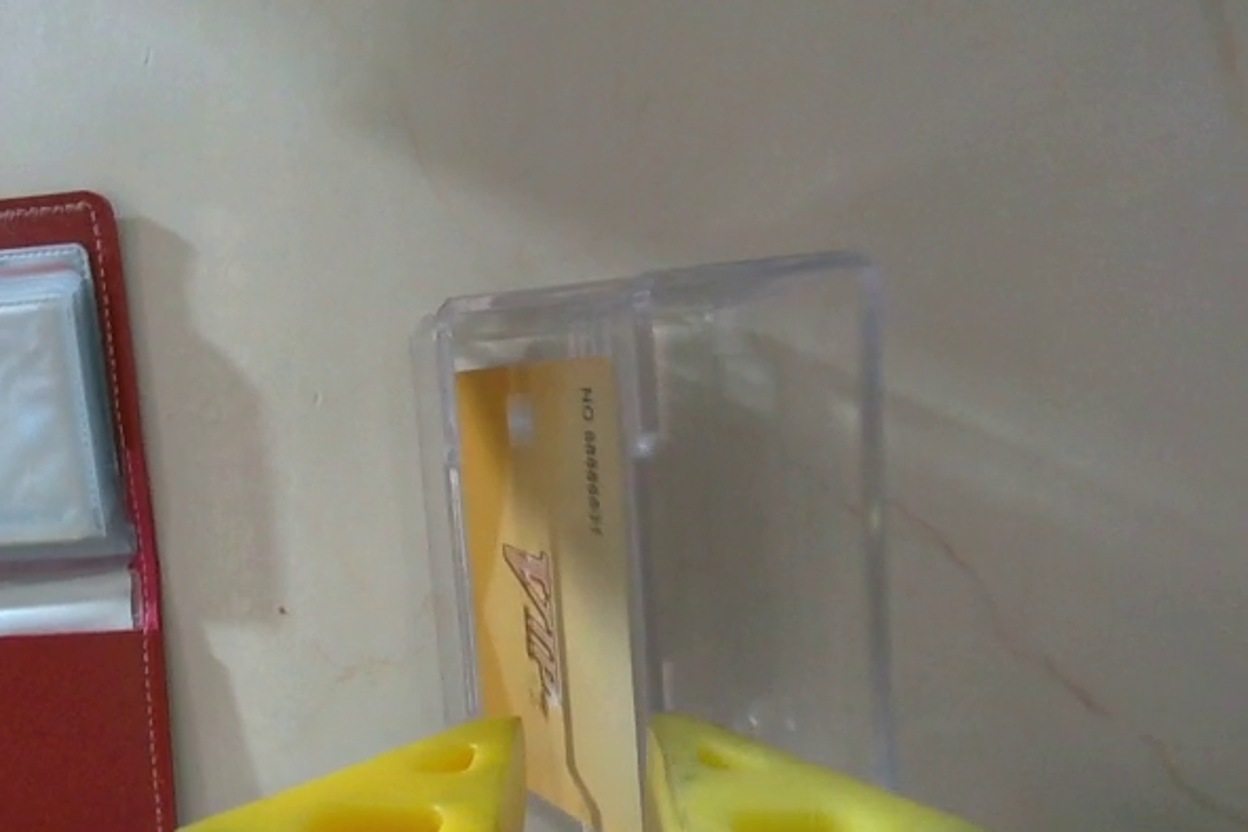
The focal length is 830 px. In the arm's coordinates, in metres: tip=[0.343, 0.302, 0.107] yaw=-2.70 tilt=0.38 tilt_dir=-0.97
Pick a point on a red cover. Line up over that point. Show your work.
Red cover: at (36, 744)
Spot straight below the gripper: (610, 573)
Gap right in the picture ≈ -0.136 m
Gap up in the picture ≈ -0.045 m
Picture right, in the arm's axes = (cos(yaw), sin(yaw)) = (cos(-2.70), sin(-2.70)) = (-0.904, -0.427)
Picture up, in the arm's axes = (-sin(yaw), cos(yaw)) = (0.427, -0.904)
Move = gap right × picture right + gap up × picture up = -0.136 × (-0.904, -0.427) + (-0.045) × (0.427, -0.904) = (0.104, 0.099) m
Goal = tip + move = (0.343, 0.302) + (0.104, 0.099) = (0.447, 0.401) m
Length of the move = √(0.104² + 0.099²) = 0.144 m
Lined up before the move (within 0.02 m)? 0.144 ≥ 0.02, so no
